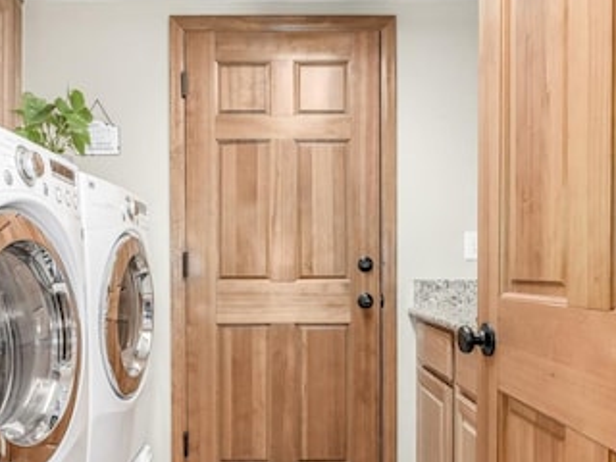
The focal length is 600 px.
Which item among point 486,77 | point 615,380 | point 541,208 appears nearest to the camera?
point 615,380

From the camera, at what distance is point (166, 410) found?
2.46 meters

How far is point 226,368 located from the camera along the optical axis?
2516 millimetres

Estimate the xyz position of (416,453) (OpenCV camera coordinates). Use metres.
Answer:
(0.46, 0.94, 2.45)

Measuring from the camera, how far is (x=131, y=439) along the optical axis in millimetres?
1966

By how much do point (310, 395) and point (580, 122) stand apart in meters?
1.93

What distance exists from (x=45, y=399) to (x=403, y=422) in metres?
1.62

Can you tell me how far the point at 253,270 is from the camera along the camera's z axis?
2.55 m

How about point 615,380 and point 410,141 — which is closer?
point 615,380

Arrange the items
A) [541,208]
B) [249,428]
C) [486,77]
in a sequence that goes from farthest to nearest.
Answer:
[249,428]
[486,77]
[541,208]

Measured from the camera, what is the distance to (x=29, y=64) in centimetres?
259

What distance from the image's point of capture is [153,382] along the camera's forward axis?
2.45 metres

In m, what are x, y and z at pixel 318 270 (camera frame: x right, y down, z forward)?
(0.04, 0.18, 2.55)

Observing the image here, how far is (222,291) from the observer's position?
8.34 feet

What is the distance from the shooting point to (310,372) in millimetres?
2522

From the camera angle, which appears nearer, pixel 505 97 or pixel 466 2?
pixel 505 97

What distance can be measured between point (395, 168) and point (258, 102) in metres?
0.64

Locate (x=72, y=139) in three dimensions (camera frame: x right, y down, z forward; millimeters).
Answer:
(-837, -317, 2136)

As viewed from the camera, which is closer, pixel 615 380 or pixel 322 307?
pixel 615 380

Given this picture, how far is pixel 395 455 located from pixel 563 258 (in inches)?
72.8

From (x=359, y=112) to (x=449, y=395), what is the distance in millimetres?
1252

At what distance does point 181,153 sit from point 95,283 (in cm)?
104

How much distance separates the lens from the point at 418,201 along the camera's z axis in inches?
102
